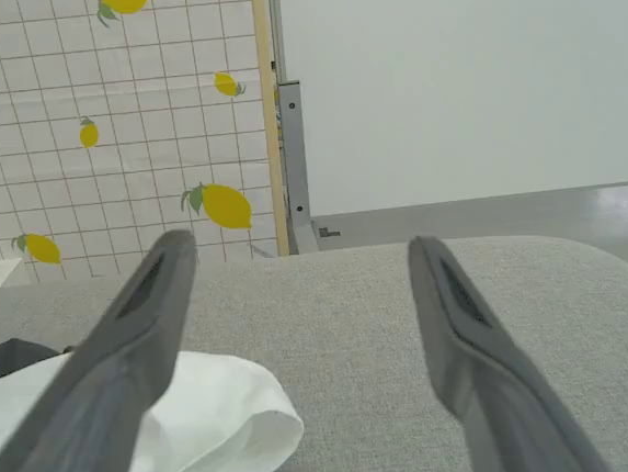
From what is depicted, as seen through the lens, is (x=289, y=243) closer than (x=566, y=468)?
No

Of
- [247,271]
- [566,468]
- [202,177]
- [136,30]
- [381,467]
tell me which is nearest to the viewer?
[566,468]

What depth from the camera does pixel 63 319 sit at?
1.319 feet

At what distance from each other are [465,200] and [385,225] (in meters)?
0.190

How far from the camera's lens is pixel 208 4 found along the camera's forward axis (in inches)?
32.08

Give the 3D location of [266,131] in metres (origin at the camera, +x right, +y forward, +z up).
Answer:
(-0.082, 0.917, 0.181)

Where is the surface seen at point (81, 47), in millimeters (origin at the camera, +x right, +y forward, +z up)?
(-371, 821, 300)

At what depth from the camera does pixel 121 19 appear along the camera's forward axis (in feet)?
2.653

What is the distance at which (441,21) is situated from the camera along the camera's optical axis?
1.066 metres

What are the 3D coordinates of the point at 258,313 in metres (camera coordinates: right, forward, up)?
(-0.042, 0.398, -0.056)

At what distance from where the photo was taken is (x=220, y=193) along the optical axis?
0.963m

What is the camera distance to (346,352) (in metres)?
0.348

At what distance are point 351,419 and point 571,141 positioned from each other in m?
1.119

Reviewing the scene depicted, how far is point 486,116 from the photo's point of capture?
117.1 cm

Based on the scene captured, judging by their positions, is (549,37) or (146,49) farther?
(549,37)

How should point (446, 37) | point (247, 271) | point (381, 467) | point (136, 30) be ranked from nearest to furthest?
point (381, 467) < point (247, 271) < point (136, 30) < point (446, 37)

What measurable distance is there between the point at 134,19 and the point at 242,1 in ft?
0.567

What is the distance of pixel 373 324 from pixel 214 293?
129 mm

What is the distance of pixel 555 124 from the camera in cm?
120.1

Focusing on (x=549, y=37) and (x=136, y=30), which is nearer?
(x=136, y=30)

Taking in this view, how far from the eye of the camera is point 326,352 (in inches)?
13.75

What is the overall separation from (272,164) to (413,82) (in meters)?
0.379

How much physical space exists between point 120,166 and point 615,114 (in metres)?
1.048
